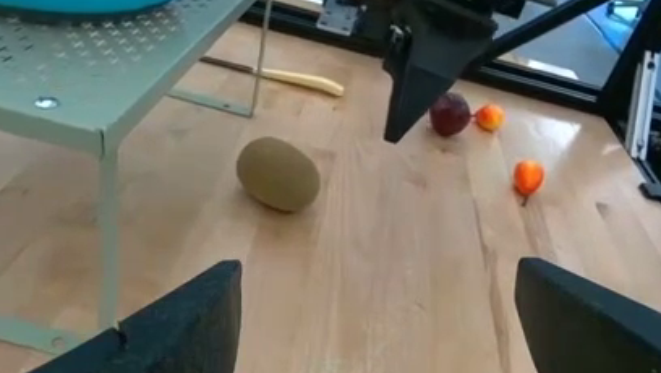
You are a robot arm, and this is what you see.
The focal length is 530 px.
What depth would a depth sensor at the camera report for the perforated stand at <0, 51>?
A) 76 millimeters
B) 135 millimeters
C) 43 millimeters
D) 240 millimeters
D)
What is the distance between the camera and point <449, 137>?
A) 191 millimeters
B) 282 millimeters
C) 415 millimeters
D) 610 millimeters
D)
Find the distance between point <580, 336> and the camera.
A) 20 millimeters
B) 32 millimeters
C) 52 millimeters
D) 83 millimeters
D)
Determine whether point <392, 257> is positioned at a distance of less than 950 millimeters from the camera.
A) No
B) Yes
B)
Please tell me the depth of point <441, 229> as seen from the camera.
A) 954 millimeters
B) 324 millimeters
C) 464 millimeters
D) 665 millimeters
C)
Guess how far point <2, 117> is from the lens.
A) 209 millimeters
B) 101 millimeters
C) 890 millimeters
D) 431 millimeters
A)
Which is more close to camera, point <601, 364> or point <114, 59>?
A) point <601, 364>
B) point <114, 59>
A)
